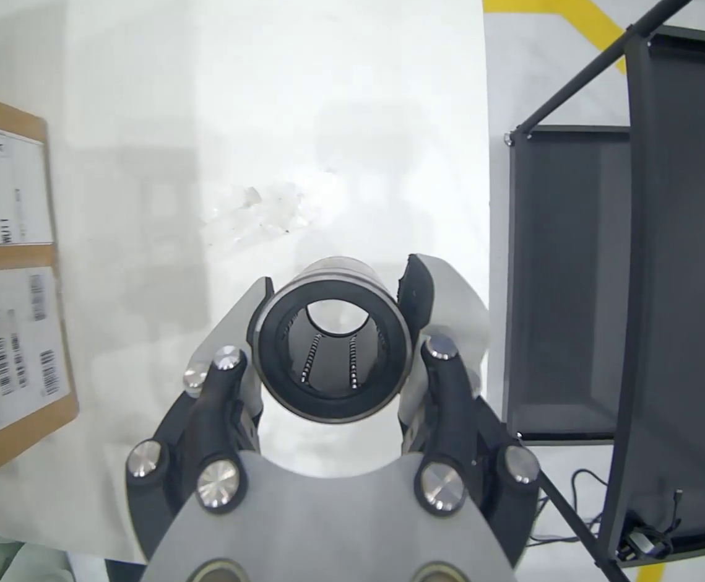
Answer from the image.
Between the point at (x=393, y=248) and the point at (x=510, y=247), how much farther out is the latter? Tell me briefly. Something like 57.3 centimeters.
Between the point at (x=631, y=114) and the point at (x=554, y=218), how much farther out is the latter? Tell me briefly. Something like 35.4 centimeters.
Between the white table at (x=278, y=121) and the point at (x=634, y=261), how much farther out is the latter? Tell me briefly. Something like 20.2 centimeters.
What distance is there between the point at (x=131, y=59) and the white table at (x=278, y=121)? Tell me briefly. Looks like 11.7 centimeters.
Distance of the point at (x=131, y=59) from camera < 10 centimeters? no
At what distance from the camera does the point at (x=216, y=259) appear? Tell me briefly. Close to 20.3 centimeters.
